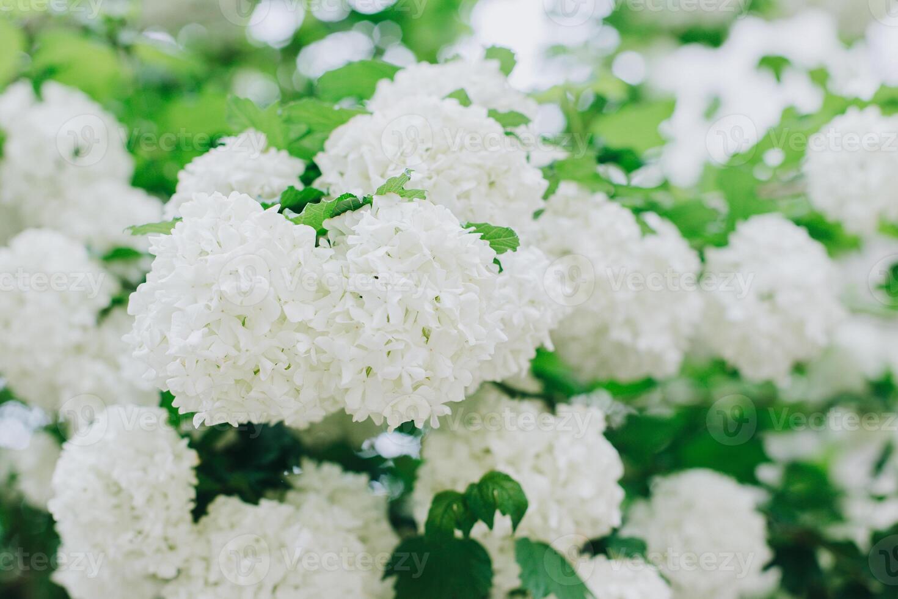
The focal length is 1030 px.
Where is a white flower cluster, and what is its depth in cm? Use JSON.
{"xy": [330, 312], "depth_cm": 35.3}
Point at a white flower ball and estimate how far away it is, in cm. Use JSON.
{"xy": [237, 315], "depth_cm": 35.1}
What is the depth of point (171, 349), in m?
0.344
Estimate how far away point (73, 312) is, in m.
0.503
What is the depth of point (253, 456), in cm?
47.7
